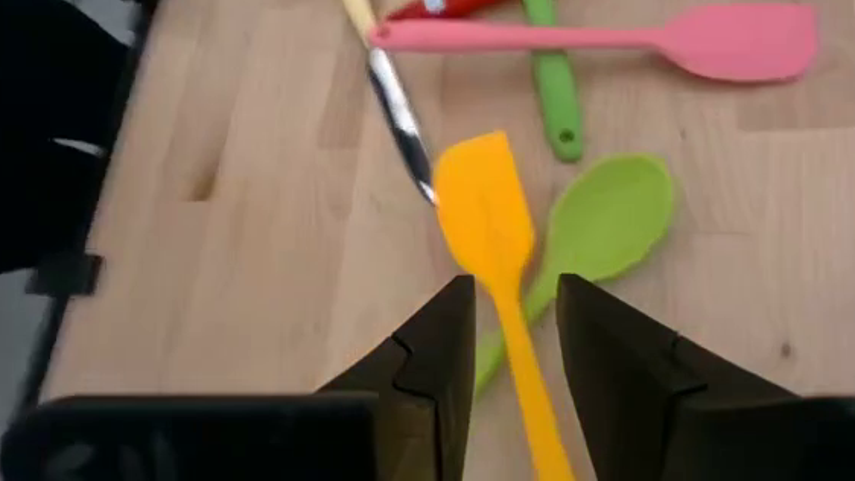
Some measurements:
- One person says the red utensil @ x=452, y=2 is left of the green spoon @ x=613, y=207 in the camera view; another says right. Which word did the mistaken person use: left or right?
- Right
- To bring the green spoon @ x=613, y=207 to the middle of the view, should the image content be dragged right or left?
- Left
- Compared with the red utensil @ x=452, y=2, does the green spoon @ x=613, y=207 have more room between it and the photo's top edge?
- Yes
